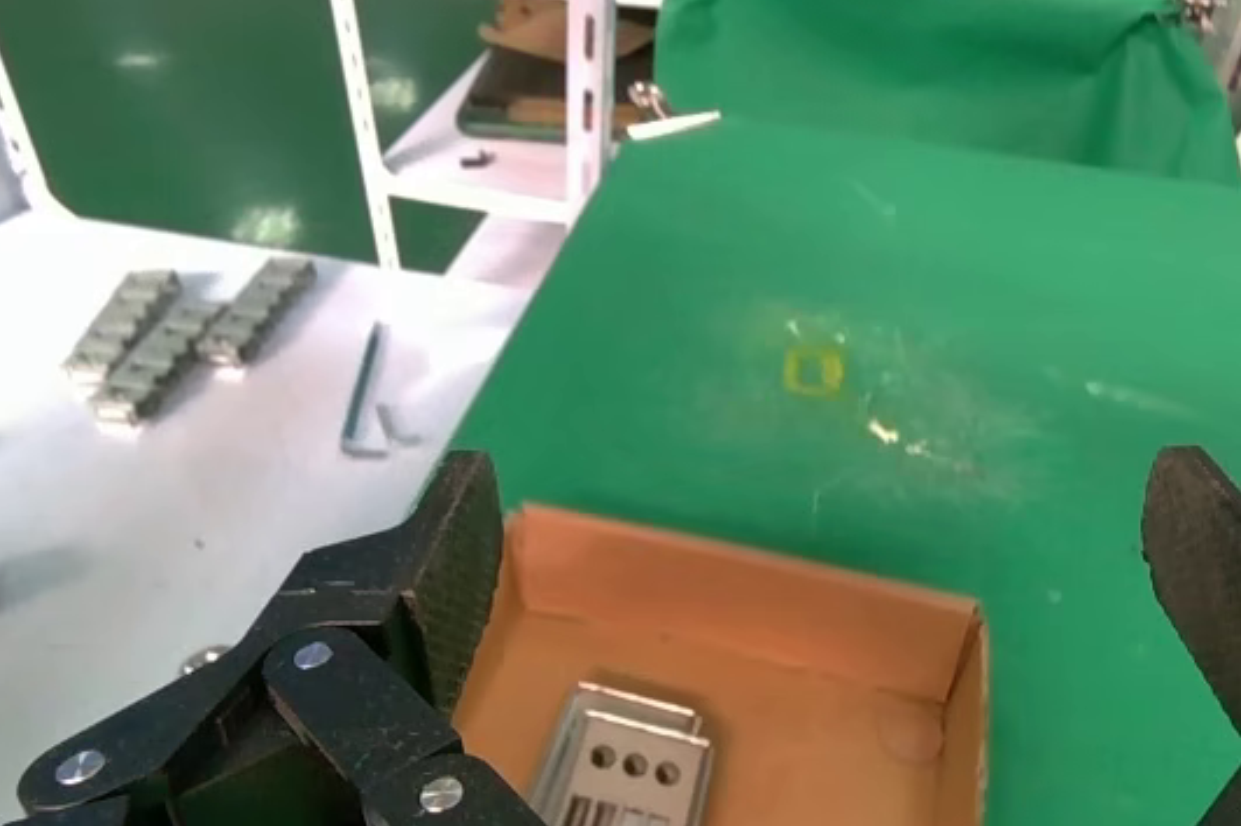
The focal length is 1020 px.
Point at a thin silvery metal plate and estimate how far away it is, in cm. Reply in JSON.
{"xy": [626, 773], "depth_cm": 31.9}
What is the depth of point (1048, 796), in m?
0.360
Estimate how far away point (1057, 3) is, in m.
1.160
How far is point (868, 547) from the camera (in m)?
0.444
